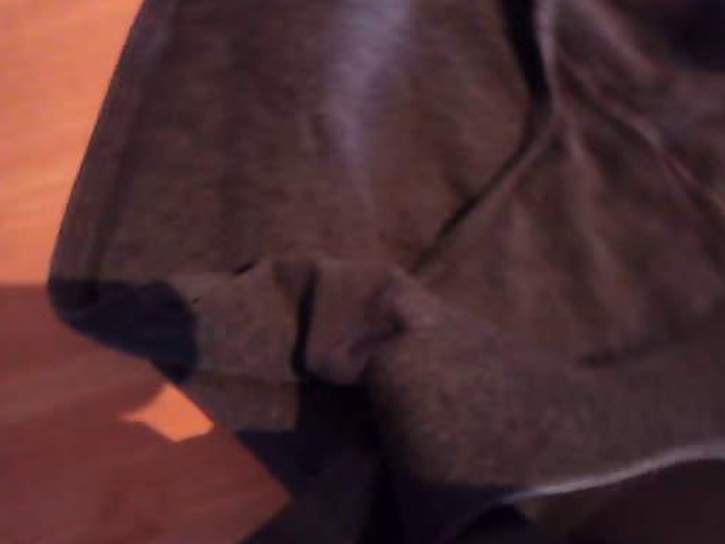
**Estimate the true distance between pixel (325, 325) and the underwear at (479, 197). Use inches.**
Somewhere around 2.1 inches.

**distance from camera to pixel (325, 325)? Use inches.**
Somewhere near 6.2 inches.

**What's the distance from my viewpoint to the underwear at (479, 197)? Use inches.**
About 6.8 inches from the camera.

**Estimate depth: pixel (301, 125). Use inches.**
About 6.8 inches from the camera.

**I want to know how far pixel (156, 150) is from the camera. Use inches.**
Looks like 6.7 inches.

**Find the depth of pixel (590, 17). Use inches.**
Roughly 7.2 inches from the viewpoint.

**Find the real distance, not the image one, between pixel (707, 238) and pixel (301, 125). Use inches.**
About 4.5 inches apart.

